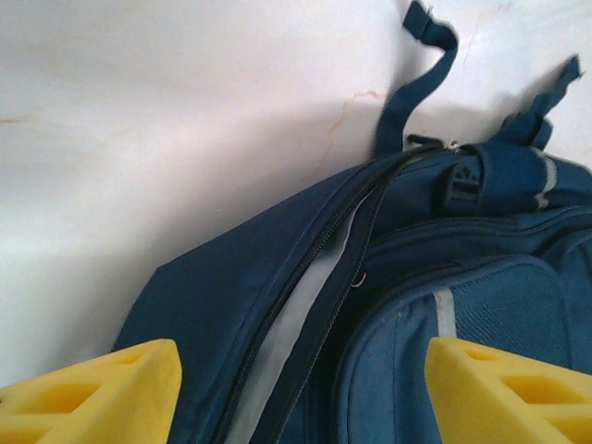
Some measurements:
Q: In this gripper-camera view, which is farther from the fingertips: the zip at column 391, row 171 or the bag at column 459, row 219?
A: the bag
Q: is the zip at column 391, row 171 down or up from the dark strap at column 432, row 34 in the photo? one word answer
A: down
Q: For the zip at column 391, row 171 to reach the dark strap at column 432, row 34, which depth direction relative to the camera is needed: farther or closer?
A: farther
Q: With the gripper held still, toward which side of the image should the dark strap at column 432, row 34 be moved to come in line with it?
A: left
